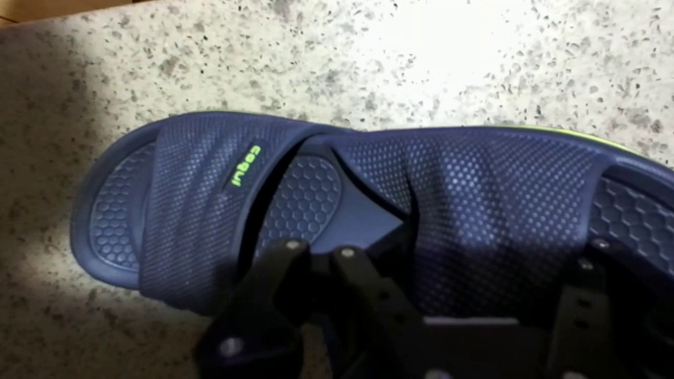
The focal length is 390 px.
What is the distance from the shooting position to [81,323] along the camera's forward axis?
0.871ft

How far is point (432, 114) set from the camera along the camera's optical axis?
0.22m

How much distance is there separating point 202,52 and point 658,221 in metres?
0.24

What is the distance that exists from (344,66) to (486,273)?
14.4cm

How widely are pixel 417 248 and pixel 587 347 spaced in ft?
0.22

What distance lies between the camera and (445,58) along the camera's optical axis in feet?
0.72

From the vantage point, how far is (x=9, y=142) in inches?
10.05

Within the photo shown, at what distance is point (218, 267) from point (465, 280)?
0.10 metres

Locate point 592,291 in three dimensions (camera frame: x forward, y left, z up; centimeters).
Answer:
(9.9, -6.4, -2.6)

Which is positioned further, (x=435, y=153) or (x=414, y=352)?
(x=435, y=153)

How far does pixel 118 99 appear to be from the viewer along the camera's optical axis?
24.4 cm

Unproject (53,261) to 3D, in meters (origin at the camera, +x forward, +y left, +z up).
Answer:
(0.263, 0.194, -0.049)

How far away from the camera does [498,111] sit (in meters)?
0.22

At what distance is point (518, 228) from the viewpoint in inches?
5.29

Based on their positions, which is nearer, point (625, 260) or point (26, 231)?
point (625, 260)

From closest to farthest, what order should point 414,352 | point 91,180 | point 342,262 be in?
point 414,352, point 342,262, point 91,180

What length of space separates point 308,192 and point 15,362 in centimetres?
26.9

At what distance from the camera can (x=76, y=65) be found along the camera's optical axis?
0.24m

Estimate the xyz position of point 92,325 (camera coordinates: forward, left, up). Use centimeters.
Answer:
(26.4, 16.9, -9.2)

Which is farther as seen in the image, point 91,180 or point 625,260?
point 91,180

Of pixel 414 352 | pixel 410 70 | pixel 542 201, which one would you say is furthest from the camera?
pixel 410 70

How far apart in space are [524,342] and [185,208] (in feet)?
0.45

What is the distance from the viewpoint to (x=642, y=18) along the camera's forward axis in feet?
0.67
